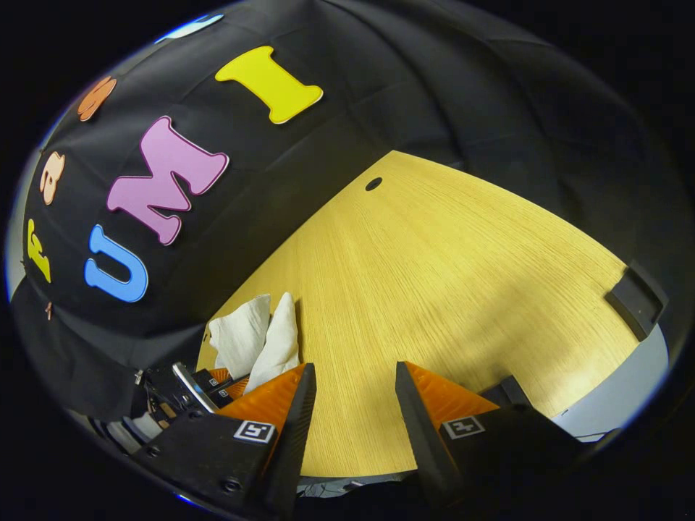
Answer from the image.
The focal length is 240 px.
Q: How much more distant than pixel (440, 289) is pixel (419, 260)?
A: 5.7 cm
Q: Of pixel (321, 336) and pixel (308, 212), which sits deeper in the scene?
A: pixel (308, 212)
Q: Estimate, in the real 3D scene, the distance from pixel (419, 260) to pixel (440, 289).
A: 7.1 cm
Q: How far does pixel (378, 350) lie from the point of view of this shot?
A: 27.4 cm
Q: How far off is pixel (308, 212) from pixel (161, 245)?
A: 53.3 cm
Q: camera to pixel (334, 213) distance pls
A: 65.6 cm
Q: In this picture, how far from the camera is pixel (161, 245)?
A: 58.9 cm
